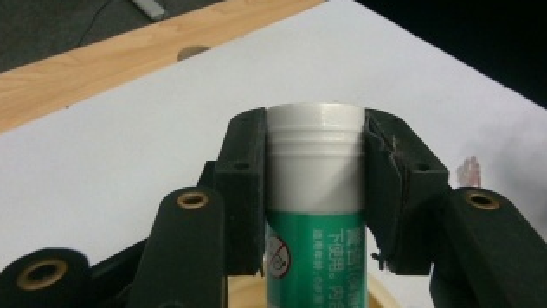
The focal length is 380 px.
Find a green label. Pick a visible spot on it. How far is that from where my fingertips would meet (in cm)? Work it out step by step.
Where the fingertips would meet: pixel (310, 153), depth ≈ 11.4 cm
Green label: pixel (315, 244), depth ≈ 8.7 cm
Ahead = object depth − fingertip depth = 8.7 − 11.4 = -2.7 cm
Right of the fingertips ≈ -0.1 cm
Down from the fingertips ≈ 1.9 cm
Total distance = √(ahead² + right² + down²) = √((-2.7)² + (-0.1)² + 1.9²) = 3.3 cm
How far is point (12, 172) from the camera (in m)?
0.264
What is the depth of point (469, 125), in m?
0.391
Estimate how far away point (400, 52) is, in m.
0.468
